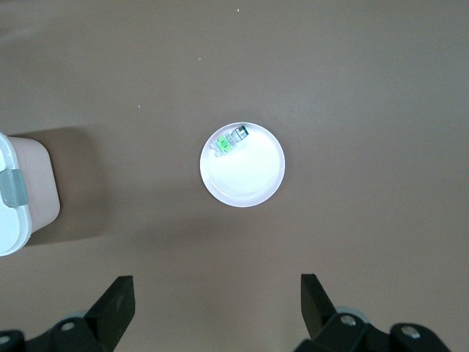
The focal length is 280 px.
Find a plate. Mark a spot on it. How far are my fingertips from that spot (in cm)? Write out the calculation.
Where the fingertips would meet: pixel (217, 280), depth ≈ 16.4 cm
Plate: pixel (243, 177), depth ≈ 63.3 cm
Forward = object depth - fingertip depth = 63.3 - 16.4 = 46.9 cm
Right of the fingertips ≈ 2.7 cm
Down from the fingertips ≈ -5.8 cm
Total distance = √(forward² + right² + down²) = √(46.9² + 2.7² + (-5.8)²) = 47.3 cm
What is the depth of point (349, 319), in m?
0.10
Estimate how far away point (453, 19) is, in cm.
58.4
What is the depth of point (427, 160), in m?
0.62
